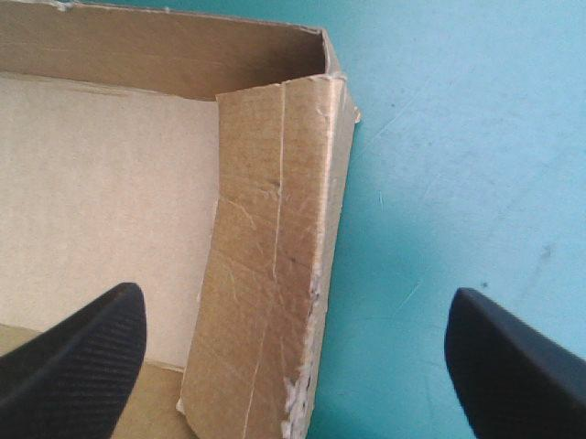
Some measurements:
> Please give the three-axis offset from the jaws to the box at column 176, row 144. [cm]
left: 7.8 cm, up: 0.1 cm and forward: 18.9 cm
